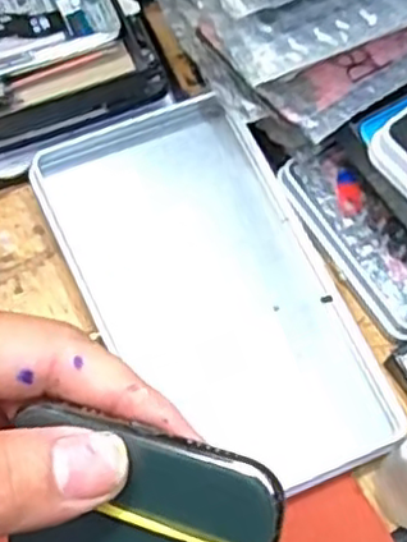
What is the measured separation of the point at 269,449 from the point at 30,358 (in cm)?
17.8

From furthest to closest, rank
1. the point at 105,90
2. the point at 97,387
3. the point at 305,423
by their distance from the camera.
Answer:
the point at 105,90, the point at 305,423, the point at 97,387

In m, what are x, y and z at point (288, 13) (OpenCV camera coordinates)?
(0.033, -0.102, 0.369)

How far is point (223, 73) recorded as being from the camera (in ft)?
1.32

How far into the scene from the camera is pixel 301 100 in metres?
0.38

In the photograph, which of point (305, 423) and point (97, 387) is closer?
point (97, 387)

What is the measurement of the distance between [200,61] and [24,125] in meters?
0.09

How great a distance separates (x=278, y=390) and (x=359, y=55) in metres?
0.15

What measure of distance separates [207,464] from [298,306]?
0.671ft

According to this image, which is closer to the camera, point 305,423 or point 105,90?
point 305,423

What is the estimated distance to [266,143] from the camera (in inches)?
16.10

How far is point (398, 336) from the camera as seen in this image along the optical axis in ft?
1.25

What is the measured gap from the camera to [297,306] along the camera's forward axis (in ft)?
1.27

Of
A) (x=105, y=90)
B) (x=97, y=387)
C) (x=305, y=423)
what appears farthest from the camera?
(x=105, y=90)

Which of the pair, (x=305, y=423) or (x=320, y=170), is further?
(x=320, y=170)

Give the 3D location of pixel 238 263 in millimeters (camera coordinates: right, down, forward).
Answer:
(15, -2, 391)

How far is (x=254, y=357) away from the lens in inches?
14.77

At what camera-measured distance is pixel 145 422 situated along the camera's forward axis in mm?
195

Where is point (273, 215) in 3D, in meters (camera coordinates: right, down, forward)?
(0.032, -0.024, 0.405)

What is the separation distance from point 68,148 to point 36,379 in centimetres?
21.9

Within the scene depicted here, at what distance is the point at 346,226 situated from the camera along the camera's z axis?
0.39 metres

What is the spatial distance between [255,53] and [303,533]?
0.20 m

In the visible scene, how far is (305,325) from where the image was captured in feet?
1.25
